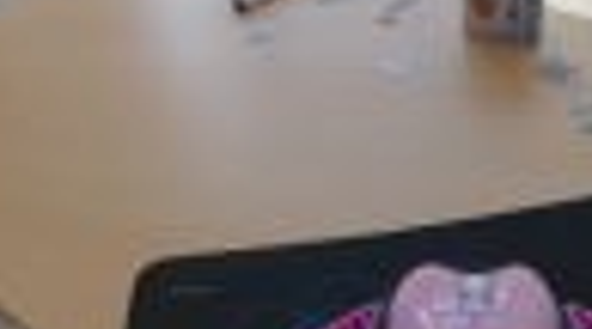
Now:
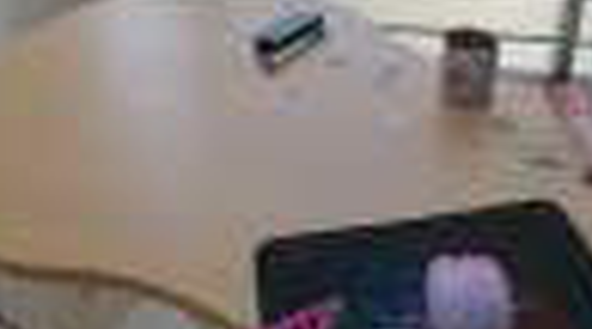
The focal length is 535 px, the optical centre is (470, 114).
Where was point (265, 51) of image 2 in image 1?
out of view
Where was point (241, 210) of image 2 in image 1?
[145, 208]
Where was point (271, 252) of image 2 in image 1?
[164, 280]
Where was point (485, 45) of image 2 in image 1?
out of view
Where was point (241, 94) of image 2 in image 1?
[199, 44]
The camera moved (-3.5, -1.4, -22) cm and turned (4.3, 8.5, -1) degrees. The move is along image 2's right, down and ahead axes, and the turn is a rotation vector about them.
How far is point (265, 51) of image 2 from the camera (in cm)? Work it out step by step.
Match in image 1: out of view, so can't triangulate
Estimated depth ~ 74.0 cm
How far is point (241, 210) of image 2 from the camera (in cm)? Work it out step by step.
Match in image 1: (145, 208)
Lens distortion: too large to triangulate
Estimated depth ~ 48.3 cm
